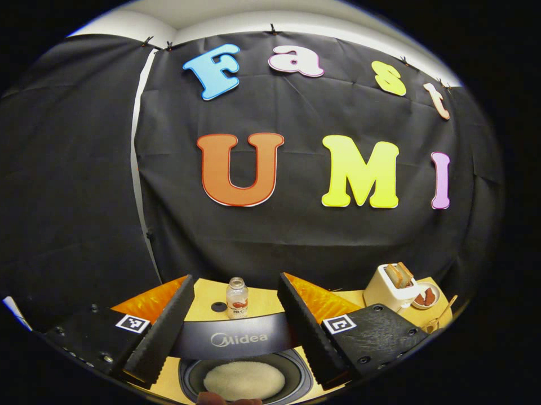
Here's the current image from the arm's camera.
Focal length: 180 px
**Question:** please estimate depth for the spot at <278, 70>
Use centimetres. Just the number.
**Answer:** 55.7

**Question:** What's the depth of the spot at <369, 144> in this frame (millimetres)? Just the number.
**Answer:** 626

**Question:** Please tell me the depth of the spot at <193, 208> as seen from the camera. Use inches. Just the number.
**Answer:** 25.6

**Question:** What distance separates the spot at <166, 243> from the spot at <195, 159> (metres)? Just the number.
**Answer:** 0.448

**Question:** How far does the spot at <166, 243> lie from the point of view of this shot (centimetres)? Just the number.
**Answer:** 69.1

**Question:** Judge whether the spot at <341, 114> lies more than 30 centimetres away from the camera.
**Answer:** yes

